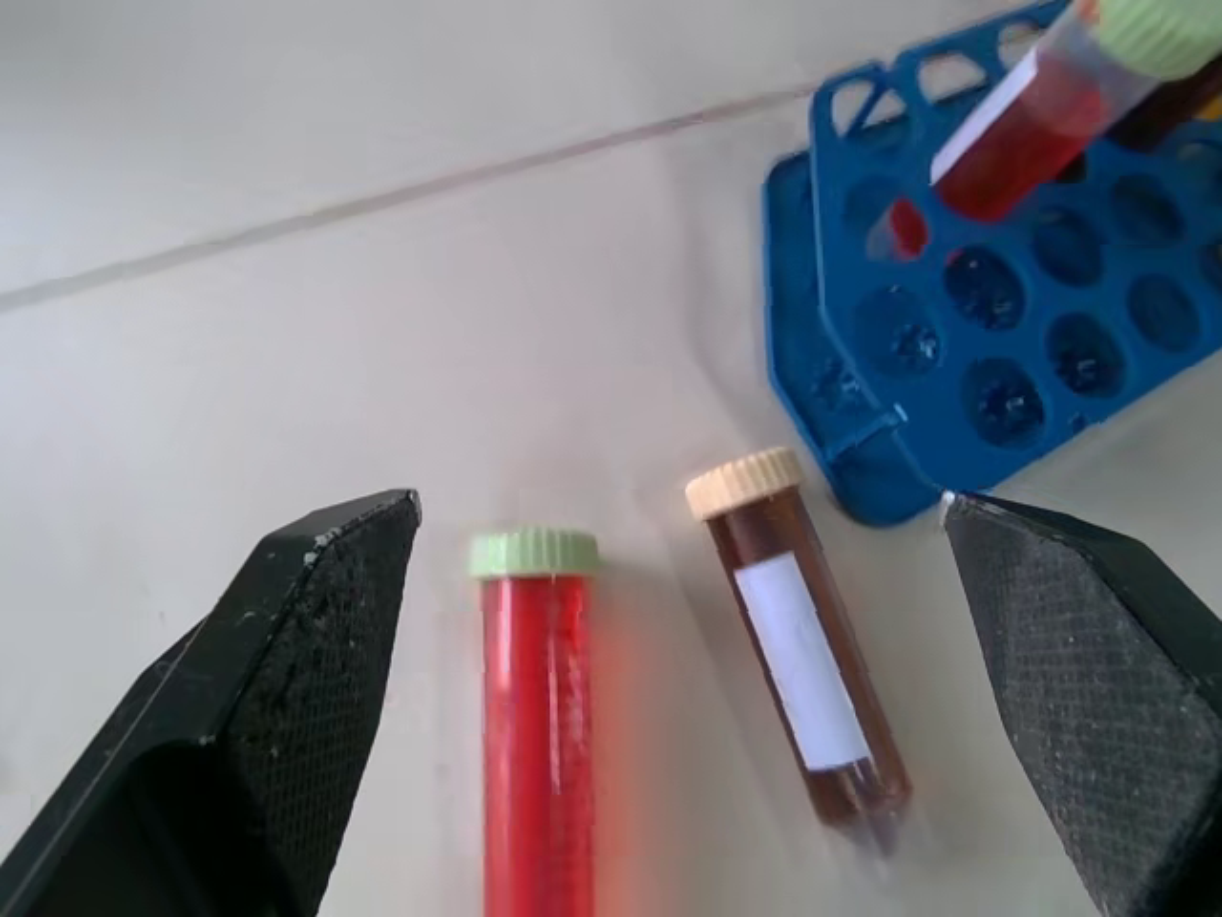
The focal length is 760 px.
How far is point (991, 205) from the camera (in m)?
0.219
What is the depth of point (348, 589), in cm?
7.8
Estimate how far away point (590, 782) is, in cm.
21.2
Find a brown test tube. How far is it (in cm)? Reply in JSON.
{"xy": [749, 501], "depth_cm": 21.0}
